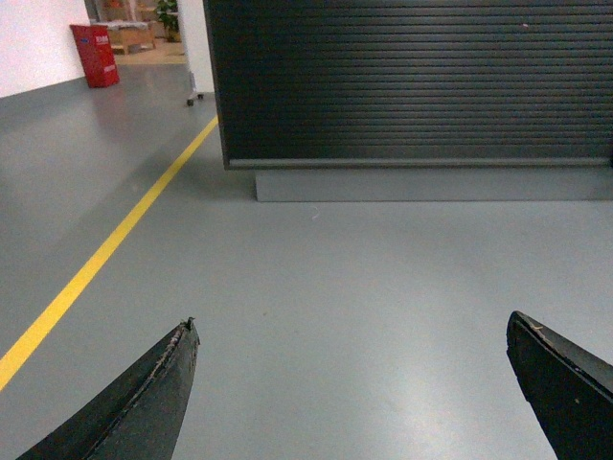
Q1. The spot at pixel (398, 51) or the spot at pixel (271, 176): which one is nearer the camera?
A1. the spot at pixel (398, 51)

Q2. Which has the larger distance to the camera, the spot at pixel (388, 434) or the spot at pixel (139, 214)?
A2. the spot at pixel (139, 214)

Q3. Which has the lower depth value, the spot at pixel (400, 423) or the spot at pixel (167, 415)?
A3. the spot at pixel (167, 415)

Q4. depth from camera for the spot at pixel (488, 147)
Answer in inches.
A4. 50.9 inches

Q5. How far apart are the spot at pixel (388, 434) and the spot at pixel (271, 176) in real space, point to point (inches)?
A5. 39.5 inches

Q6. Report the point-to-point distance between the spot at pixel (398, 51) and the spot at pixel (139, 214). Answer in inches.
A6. 43.4 inches

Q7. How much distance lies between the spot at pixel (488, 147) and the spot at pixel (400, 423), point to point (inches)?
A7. 38.0 inches

